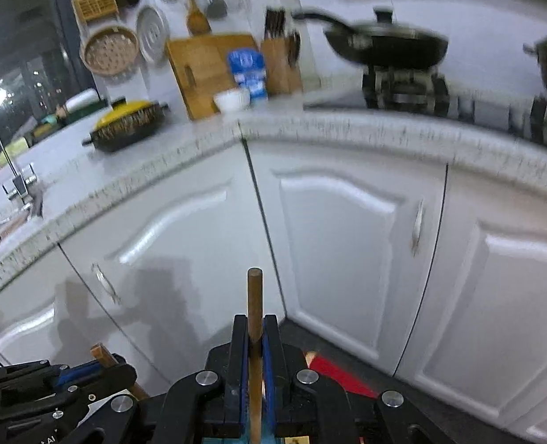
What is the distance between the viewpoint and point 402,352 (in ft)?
2.01

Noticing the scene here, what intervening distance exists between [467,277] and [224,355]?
488 mm

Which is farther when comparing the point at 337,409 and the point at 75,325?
the point at 75,325

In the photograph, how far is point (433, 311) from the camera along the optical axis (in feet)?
1.60

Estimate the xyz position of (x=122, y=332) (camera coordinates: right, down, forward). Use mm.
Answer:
(-335, 241, 505)

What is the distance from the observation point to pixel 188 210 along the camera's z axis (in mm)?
573

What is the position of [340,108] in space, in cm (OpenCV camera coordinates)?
(13.6, -23.1, 50.7)

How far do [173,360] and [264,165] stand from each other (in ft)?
1.84

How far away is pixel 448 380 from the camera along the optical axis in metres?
0.52

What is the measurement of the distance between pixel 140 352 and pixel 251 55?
91.3 centimetres

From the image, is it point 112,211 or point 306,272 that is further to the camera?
point 306,272

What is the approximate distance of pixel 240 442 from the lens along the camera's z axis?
195 millimetres

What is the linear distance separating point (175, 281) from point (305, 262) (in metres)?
0.35

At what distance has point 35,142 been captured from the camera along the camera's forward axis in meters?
0.66

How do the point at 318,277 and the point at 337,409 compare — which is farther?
the point at 318,277

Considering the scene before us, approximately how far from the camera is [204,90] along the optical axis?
29.74 inches

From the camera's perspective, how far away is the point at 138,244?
49.8 centimetres
